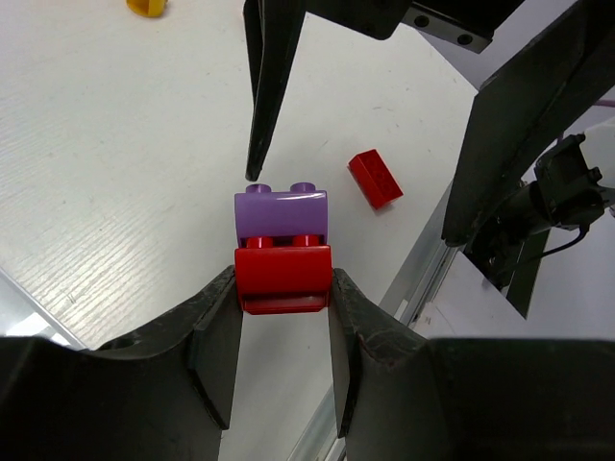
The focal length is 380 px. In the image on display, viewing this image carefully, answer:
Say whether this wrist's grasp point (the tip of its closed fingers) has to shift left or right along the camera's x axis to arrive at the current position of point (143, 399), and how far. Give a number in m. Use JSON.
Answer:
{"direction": "left", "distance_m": 0.018}

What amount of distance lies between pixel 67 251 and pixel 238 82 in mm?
253

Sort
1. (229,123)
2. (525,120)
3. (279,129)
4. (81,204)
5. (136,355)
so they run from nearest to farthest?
(136,355) → (525,120) → (81,204) → (229,123) → (279,129)

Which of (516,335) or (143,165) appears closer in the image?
(143,165)

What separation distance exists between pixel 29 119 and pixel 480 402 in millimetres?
381

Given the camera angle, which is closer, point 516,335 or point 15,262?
point 15,262

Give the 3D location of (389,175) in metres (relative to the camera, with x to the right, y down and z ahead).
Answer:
(0.103, -0.068, 0.434)

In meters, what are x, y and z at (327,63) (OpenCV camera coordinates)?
(0.036, -0.226, 0.499)

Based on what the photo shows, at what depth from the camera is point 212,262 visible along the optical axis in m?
0.328

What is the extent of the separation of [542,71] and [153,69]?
1.188 ft

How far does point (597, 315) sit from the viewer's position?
542mm

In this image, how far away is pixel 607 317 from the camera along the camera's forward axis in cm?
55.1

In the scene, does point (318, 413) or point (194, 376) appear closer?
point (194, 376)

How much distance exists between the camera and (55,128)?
1.028 feet

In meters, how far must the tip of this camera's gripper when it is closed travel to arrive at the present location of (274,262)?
0.026

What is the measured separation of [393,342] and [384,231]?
1.184 ft

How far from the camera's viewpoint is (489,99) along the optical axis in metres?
0.146

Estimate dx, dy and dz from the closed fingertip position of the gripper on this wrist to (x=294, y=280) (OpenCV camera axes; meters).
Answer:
(0.003, -0.001, -0.024)

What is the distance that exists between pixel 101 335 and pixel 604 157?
1.575 ft

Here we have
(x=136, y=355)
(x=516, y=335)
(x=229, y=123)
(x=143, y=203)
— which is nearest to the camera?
(x=136, y=355)

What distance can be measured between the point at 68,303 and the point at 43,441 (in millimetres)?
271

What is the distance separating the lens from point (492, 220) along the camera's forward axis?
499mm

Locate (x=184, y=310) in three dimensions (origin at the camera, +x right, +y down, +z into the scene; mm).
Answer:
(-30, 20, 98)

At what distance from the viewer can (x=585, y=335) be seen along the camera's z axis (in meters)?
0.512

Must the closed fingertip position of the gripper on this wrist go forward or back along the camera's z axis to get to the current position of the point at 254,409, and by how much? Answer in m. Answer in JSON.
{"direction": "forward", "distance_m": 0.147}

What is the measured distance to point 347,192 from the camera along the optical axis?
426 mm

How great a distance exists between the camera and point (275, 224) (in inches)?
5.09
